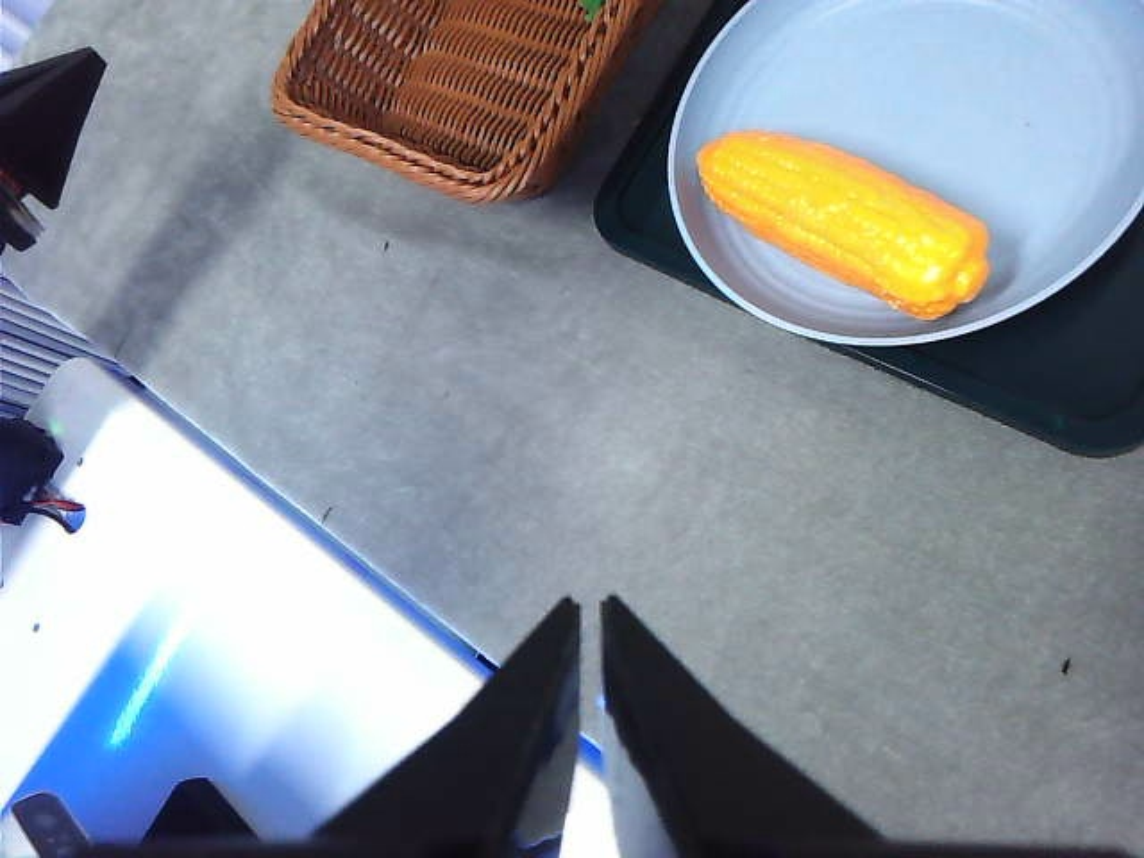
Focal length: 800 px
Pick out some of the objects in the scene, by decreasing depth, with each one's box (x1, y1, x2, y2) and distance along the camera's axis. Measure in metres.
- brown wicker basket: [272, 0, 660, 202], 0.461 m
- gray round plate: [669, 0, 1144, 345], 0.337 m
- yellow toy corn: [697, 130, 988, 320], 0.322 m
- black tray: [595, 0, 1144, 456], 0.309 m

